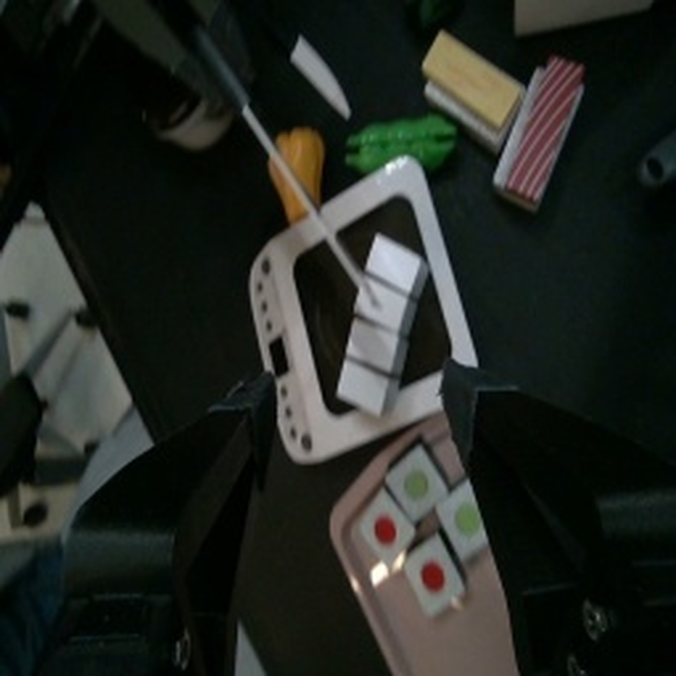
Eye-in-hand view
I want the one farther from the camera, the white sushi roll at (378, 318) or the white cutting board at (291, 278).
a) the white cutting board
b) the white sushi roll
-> a
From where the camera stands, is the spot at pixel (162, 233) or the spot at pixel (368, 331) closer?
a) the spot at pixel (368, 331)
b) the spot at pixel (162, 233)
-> a
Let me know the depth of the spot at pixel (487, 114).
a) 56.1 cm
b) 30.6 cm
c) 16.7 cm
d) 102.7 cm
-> b
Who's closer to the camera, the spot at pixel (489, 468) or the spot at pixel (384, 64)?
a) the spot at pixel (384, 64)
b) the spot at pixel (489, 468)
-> b
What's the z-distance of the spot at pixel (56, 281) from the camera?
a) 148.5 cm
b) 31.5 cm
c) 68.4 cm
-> a
